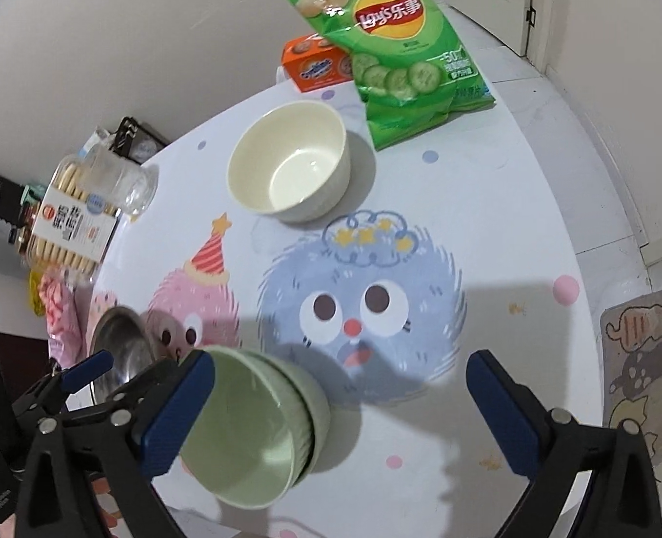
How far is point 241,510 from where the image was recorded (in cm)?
24.0

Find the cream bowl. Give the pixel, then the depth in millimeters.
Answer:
(288, 161), 307 millimeters

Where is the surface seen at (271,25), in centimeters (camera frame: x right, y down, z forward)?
(-19.2, -75.9, 69.4)

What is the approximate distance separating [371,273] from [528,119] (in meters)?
1.174

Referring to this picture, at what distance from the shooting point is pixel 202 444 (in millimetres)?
203

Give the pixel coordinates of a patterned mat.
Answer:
(644, 366)

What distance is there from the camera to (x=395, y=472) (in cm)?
20.4

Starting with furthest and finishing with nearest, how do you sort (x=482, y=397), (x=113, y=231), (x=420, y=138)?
(x=113, y=231), (x=420, y=138), (x=482, y=397)

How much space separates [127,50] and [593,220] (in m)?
1.690

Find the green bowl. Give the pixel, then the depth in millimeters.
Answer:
(249,434), 232 millimeters

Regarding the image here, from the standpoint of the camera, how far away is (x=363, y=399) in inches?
9.01

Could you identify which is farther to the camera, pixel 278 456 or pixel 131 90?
pixel 131 90

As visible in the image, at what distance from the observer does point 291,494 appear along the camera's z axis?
0.228 meters

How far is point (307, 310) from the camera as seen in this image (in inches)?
10.37

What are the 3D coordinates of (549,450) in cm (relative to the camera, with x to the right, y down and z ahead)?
(5.5, 4.7, 5.0)

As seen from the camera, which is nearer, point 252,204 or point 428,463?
point 428,463

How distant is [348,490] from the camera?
0.213m

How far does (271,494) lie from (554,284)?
27.4 cm

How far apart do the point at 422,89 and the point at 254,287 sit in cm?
24.1

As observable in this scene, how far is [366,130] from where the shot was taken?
0.284 m
